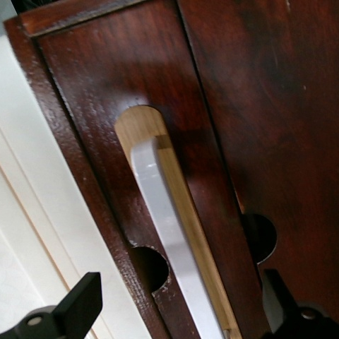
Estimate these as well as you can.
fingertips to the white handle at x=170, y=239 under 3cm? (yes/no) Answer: yes
